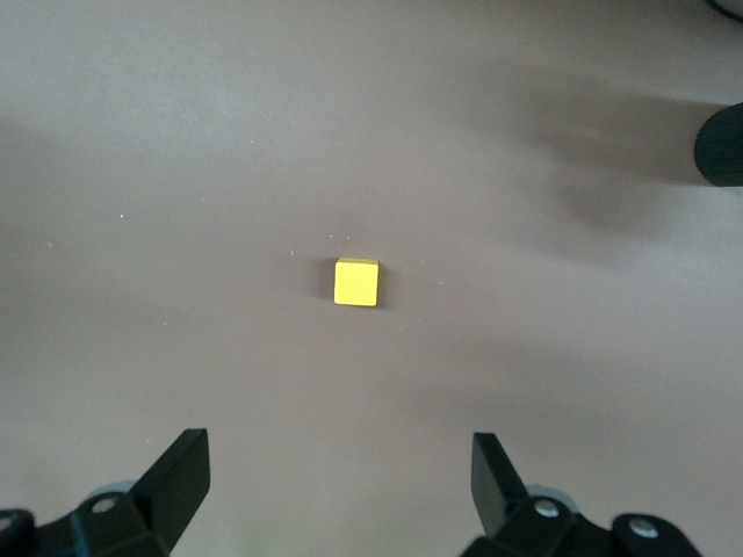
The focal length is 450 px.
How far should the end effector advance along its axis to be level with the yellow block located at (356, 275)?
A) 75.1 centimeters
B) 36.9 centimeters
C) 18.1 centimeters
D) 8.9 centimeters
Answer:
B
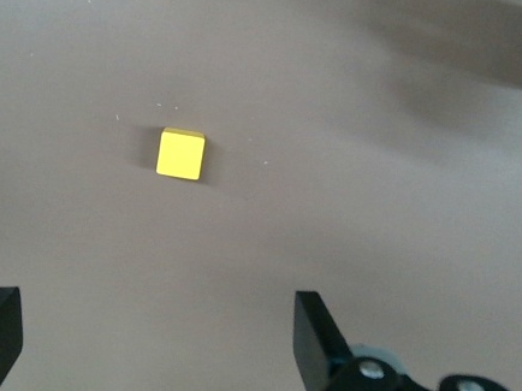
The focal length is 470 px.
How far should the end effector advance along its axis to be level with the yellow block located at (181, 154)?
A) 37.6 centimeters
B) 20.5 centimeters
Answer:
A
